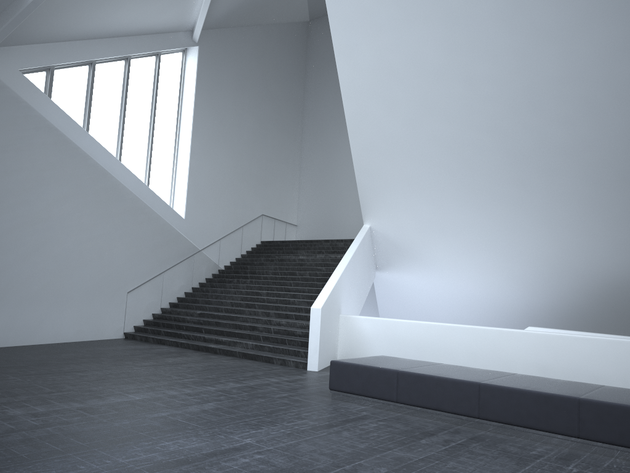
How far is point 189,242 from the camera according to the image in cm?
1798

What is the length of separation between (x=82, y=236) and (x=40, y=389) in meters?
6.94

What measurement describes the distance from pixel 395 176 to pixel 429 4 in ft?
16.4

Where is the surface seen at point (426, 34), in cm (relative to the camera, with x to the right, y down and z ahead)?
(216, -394, 1064)

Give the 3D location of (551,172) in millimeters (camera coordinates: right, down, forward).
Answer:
(4833, -1313, 11146)

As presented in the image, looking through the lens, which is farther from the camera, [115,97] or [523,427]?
[115,97]

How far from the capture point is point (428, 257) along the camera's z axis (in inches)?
632

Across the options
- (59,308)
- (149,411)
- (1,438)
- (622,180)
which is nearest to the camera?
(1,438)

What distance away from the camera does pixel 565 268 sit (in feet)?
42.2

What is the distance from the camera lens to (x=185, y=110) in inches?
718

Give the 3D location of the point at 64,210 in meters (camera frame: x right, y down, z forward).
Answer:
(-6.11, -0.62, 13.33)

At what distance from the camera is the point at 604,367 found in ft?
30.3

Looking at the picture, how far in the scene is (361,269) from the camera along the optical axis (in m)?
15.5

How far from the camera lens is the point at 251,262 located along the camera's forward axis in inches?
770

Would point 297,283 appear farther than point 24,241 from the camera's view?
Yes

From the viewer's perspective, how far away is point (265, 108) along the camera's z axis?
22.7 m

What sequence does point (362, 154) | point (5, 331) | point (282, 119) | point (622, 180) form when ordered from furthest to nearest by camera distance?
point (282, 119) → point (362, 154) → point (5, 331) → point (622, 180)

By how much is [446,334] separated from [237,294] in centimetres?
763

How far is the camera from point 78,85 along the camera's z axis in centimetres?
1444

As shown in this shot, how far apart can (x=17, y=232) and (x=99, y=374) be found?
16.1ft

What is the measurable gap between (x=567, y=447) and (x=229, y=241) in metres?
15.5

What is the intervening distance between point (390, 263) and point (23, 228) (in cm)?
1051

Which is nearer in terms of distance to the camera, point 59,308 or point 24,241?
point 24,241
